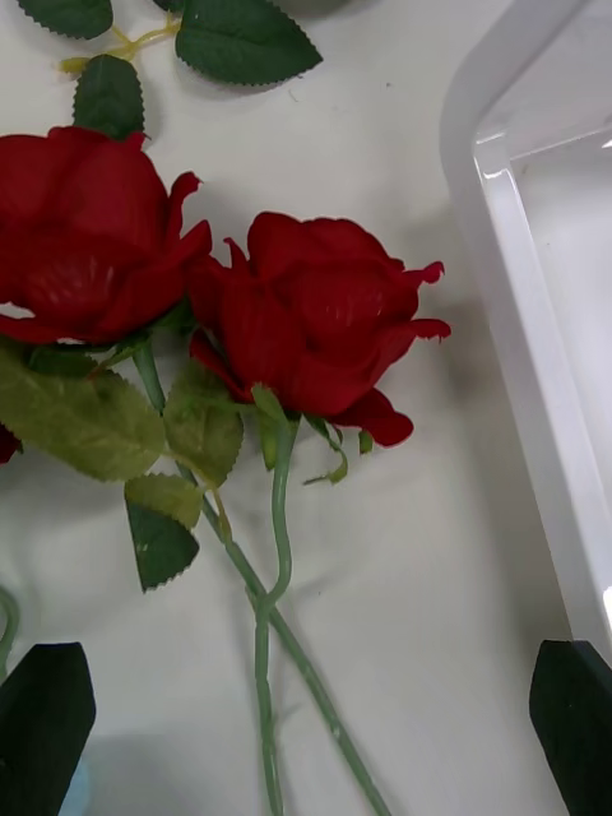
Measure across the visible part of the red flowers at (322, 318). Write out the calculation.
True span ≈ 7.1 cm
Opposite edges: (190, 276), (409, 347)
Span in the image = √((409 - 190)² + (347 - 276)²) = 230 px
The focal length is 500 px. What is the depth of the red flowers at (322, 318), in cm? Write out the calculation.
Distance from the camera = focal length · true span / span in the image = 500 · 7.1 / 230 = 15.4 cm
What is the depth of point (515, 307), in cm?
17.0
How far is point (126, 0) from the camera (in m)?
0.199
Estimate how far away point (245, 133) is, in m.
0.204
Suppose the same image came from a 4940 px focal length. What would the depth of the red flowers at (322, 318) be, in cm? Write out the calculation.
Distance from the camera = focal length · true span / span in the image = 4940 · 7.1 / 230 = 152.5 cm
